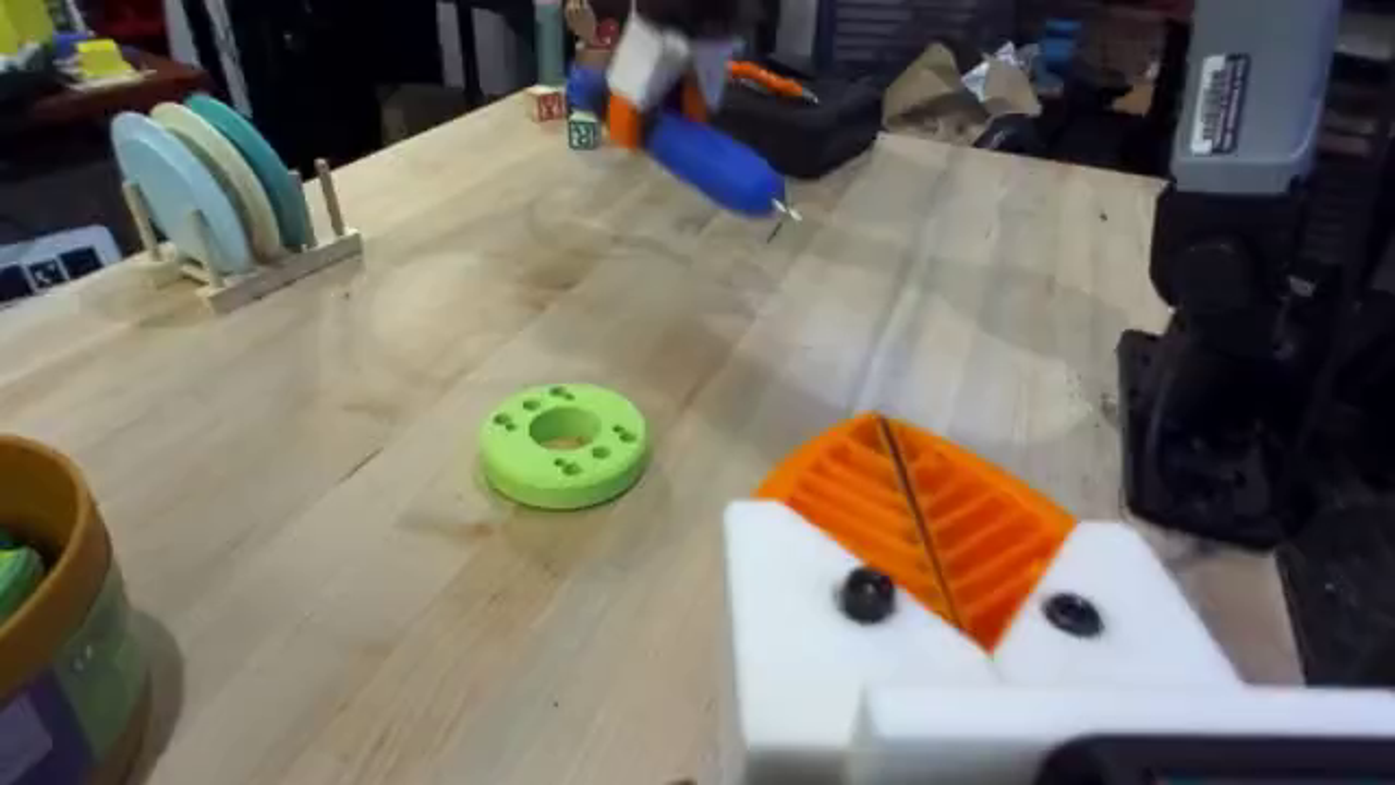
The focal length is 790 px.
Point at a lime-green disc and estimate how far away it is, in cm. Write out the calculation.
Location: (563, 435)
Edge pixels: (480, 447), (646, 447)
Apparent size = 646 − 480 = 166 px
True size ≈ 8.5 cm
Depth = focal length × true size ÷ apparent size = 790 × 8.5 ÷ 166 = 40.5 cm
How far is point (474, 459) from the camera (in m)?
0.43
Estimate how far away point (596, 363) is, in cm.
50.9
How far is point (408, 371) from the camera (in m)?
0.49
